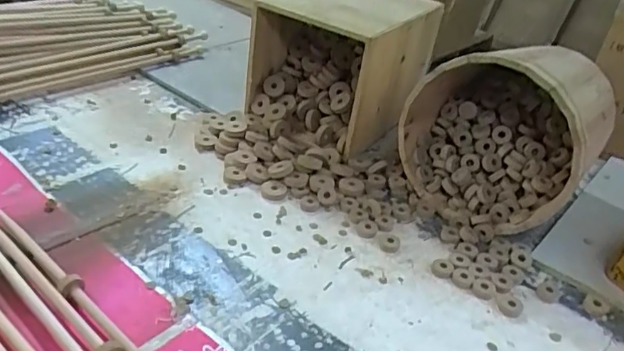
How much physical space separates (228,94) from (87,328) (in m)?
0.646

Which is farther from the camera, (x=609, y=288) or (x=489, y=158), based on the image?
(x=489, y=158)

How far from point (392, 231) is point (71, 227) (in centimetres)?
38.8

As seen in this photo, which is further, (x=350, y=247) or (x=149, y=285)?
(x=350, y=247)

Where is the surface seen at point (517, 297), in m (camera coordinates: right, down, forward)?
(0.231, 0.137, 0.597)

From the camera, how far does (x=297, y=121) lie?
0.821 metres

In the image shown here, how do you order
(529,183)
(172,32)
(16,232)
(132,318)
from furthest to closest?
(172,32) → (529,183) → (16,232) → (132,318)

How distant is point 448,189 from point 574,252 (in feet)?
0.565

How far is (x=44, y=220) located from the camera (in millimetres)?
614

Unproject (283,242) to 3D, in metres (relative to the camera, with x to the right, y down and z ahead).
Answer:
(-0.035, 0.081, 0.638)

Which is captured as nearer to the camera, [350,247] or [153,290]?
[153,290]

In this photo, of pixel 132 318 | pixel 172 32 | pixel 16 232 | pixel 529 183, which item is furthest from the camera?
pixel 172 32

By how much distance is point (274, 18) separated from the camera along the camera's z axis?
2.565ft

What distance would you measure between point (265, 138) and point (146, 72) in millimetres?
330

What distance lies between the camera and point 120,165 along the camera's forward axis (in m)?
0.735

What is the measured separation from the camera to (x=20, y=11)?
3.183 feet

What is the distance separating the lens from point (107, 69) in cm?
94.5

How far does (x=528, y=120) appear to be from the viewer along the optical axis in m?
0.720

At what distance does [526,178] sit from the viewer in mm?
684

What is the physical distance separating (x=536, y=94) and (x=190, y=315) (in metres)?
0.528

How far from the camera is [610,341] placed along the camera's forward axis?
0.563 metres

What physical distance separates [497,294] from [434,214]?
14.6 centimetres

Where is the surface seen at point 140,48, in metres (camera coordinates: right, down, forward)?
(-0.325, -0.240, 0.998)
